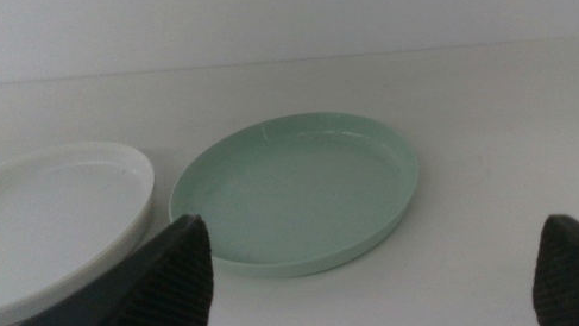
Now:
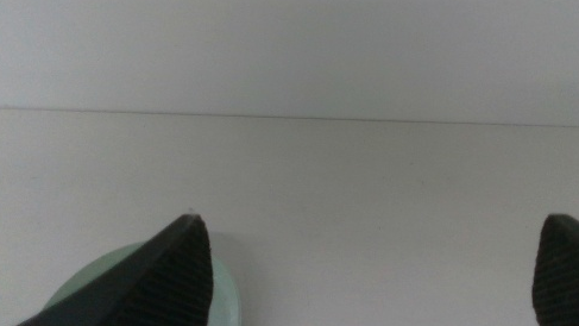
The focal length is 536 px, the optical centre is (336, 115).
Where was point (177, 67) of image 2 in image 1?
[86, 9]
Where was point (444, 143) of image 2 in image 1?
[366, 65]
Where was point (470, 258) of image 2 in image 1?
[395, 130]
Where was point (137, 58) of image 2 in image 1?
[42, 4]
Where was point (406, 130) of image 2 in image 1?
[328, 60]
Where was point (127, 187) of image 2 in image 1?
[21, 126]
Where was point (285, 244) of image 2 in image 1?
[196, 144]
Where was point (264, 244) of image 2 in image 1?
[172, 147]
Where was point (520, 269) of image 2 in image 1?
[447, 131]
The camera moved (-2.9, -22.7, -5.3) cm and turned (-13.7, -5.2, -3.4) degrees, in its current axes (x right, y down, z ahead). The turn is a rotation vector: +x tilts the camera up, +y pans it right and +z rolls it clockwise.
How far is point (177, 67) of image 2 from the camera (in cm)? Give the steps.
Match in image 1: (86, 9)
Lens distortion: small
With the camera's turn undone = (86, 9) rotated by (13.7, 5.2, 3.4) degrees = (136, -141)
Shift in y = -141 - 67 = -208 px
Pixels from centre = -141 - 115 = -256 px
Depth = (focal length · move down - pixels from centre · move ahead) / shift = (536 · (-22.7) - (-256) · (-5.3)) / (-208) = (-12167.2 - 1356.8) / (-208) = -13524 / (-208) = 65.0 cm
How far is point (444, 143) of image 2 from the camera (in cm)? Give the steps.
Match in image 1: (366, 65)
Lens distortion: small
With the camera's turn undone = (366, 65) rotated by (13.7, 5.2, 3.4) degrees = (425, -68)
Shift in y = -68 - 143 = -211 px
Pixels from centre = -68 - 115 = -183 px
Depth = (focal length · move down - pixels from centre · move ahead) / shift = (536 · (-22.7) - (-183) · (-5.3)) / (-211) = (-12167.2 - 969.9) / (-211) = -13137.1 / (-211) = 62.3 cm
